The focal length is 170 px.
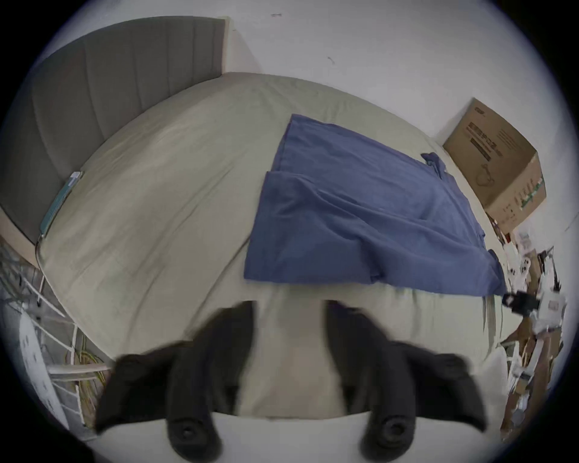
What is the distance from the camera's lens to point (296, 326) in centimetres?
13.6

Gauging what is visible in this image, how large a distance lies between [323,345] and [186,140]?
0.36 meters

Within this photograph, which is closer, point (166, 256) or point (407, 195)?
point (166, 256)

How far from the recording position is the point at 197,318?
0.12 metres

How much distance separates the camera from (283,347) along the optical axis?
0.406 feet

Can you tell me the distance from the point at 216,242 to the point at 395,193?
0.986 feet

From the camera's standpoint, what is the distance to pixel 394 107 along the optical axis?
0.72 meters

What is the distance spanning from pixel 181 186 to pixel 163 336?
0.18m

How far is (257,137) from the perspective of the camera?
0.27 metres

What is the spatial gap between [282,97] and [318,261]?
53.0cm

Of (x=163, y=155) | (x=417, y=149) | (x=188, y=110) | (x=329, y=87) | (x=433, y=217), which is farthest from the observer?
(x=329, y=87)

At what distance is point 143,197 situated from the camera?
0.557 ft

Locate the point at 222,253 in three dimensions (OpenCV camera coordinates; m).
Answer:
(-0.065, 0.021, 0.157)

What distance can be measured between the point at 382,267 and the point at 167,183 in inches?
11.61

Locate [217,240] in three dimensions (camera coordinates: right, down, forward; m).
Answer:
(-0.073, 0.008, 0.163)

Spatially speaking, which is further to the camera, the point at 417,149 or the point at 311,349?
the point at 417,149

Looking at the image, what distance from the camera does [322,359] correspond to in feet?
0.40

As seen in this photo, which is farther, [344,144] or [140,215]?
[344,144]

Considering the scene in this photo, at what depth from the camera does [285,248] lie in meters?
0.17

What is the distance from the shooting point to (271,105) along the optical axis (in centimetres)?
37.7

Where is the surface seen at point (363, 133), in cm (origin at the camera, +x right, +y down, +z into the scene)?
(20.0, -26.9, 38.8)

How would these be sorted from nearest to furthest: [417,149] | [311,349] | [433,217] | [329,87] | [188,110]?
[311,349], [433,217], [188,110], [417,149], [329,87]

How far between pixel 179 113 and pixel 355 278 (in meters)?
0.50
